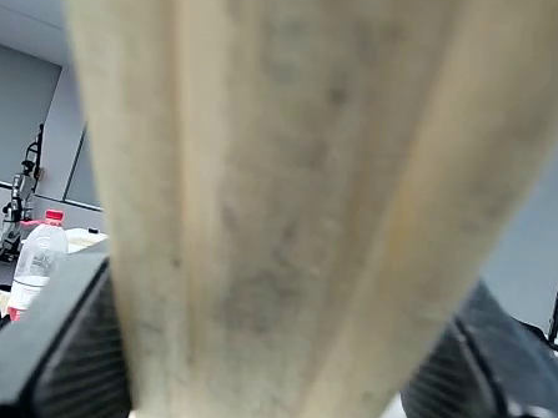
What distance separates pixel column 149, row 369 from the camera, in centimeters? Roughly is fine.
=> 7 cm
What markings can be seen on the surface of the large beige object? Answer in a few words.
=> Dark, smudgy grey spots
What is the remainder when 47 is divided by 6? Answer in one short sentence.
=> The remainder is 5.
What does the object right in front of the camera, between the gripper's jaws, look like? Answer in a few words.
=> A pale beige, ridged object
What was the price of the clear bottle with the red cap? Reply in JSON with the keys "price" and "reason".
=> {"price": null, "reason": "The photo can't show what the bottle cost."}
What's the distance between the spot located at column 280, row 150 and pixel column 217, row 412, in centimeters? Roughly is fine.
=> 5 cm
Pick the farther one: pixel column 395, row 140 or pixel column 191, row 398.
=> Pixel column 191, row 398
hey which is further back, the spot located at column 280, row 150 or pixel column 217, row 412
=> Pixel column 217, row 412
